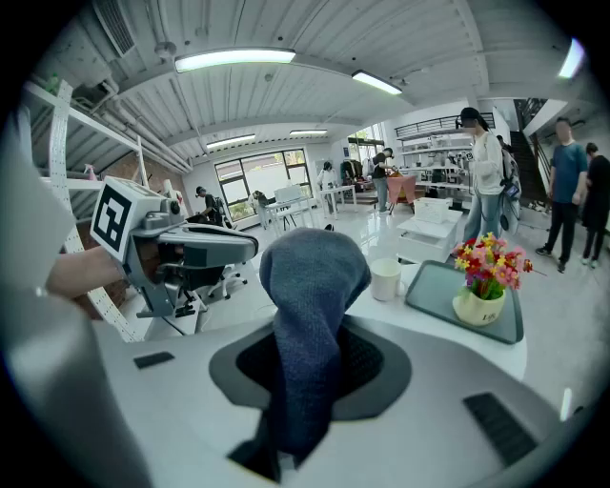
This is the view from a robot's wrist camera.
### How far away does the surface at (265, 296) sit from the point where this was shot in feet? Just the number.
4.7

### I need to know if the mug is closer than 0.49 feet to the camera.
No.

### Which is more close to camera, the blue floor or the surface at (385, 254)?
Not in this picture.

